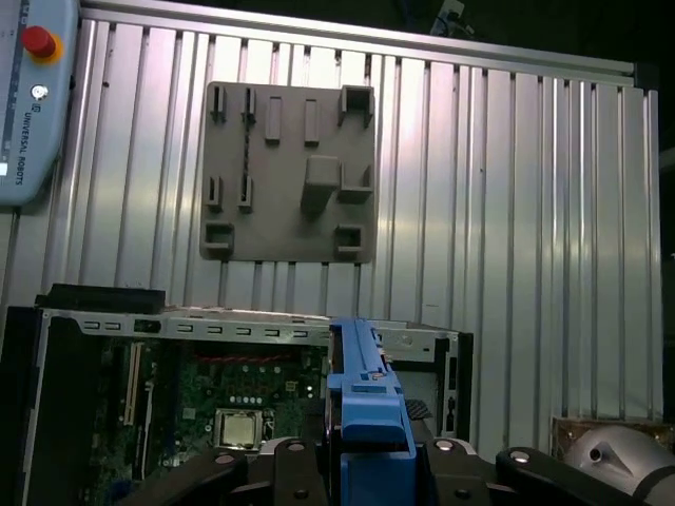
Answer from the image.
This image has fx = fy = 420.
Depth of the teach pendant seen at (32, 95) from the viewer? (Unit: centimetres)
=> Roughly 45.2 cm
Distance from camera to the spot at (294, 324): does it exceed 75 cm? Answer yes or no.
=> No
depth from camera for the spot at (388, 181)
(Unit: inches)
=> Roughly 20.9 in
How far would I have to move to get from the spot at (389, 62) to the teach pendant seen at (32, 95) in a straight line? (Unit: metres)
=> Roughly 0.421 m
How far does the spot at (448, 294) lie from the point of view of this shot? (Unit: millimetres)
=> Roughly 524 mm
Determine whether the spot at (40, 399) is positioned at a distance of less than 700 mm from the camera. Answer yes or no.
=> Yes
